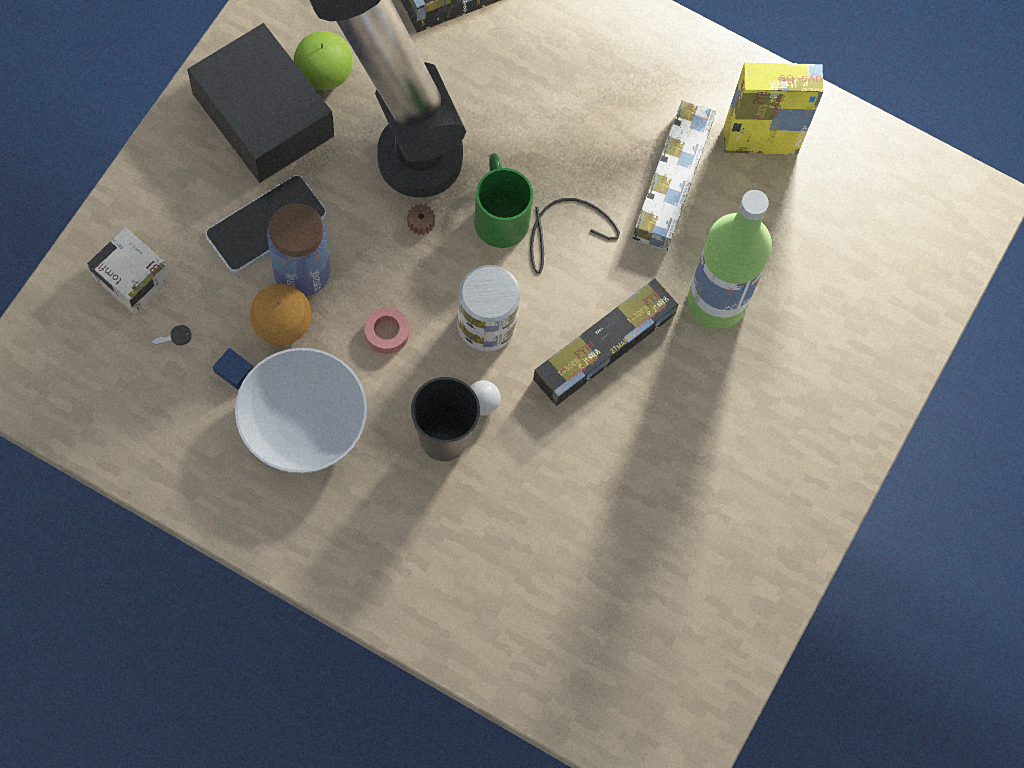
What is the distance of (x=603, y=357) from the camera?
247.9 cm

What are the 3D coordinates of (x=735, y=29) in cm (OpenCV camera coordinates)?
(39.4, -62.4, 355.0)

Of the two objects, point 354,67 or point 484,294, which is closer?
point 484,294

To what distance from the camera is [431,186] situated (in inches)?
100.42

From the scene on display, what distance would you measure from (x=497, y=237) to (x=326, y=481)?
1.233ft

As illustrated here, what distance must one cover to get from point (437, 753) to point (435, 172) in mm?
1004

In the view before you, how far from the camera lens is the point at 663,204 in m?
2.549

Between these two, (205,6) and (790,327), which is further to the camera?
(205,6)

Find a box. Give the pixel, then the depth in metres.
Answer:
(261, 102), 2.535 metres

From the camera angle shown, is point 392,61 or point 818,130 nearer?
point 392,61

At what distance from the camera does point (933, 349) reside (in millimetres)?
2543

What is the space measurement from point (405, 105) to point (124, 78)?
4.073 feet

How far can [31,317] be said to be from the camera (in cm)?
250.2

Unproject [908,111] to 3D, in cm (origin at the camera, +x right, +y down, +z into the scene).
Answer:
(69.1, -47.5, 351.3)

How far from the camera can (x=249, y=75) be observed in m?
2.547

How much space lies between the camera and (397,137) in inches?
96.47

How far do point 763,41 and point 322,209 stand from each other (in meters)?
1.258

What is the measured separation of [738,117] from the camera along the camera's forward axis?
8.284 ft

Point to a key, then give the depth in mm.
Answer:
(176, 336), 2498 mm
